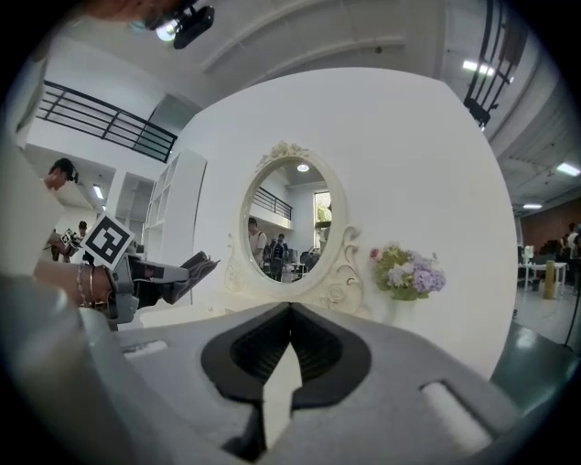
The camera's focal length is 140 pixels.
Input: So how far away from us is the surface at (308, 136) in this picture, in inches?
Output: around 23.1 in
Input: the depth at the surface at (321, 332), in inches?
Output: around 2.7 in
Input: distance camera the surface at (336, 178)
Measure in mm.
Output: around 496 mm
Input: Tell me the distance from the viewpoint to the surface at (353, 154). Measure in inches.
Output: around 19.1 in
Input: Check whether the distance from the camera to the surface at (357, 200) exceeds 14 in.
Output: yes
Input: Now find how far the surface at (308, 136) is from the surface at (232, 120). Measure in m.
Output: around 0.963 m
